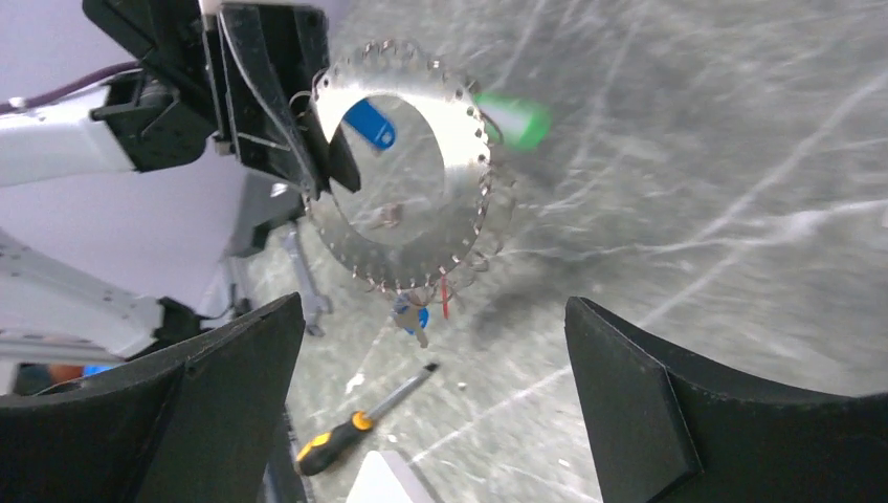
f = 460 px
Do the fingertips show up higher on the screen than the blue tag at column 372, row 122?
no
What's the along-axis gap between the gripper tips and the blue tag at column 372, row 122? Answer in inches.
6.5 in
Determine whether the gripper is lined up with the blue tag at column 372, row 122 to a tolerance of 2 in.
no
